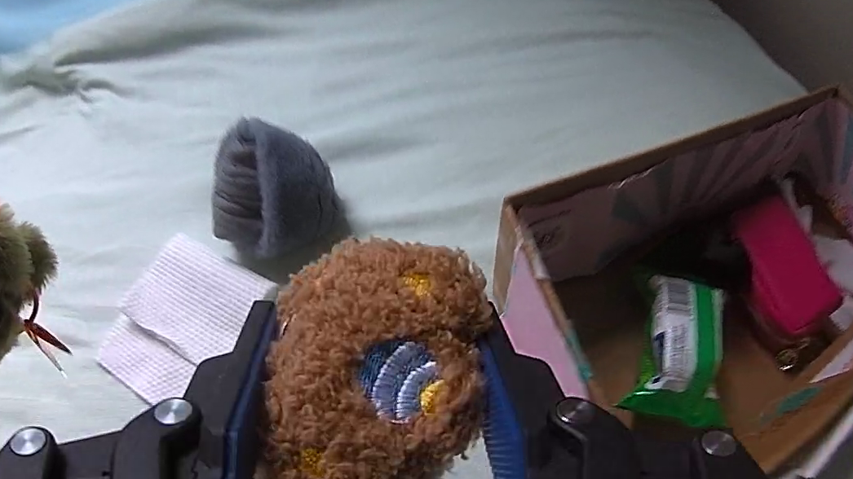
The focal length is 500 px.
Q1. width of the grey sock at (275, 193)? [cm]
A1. 8.9 cm

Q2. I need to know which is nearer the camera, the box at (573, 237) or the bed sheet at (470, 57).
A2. the box

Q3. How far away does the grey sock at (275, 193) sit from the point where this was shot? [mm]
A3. 312 mm

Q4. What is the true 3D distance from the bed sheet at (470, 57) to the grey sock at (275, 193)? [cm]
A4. 24.2 cm

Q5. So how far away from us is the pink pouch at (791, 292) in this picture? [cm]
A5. 22.0 cm

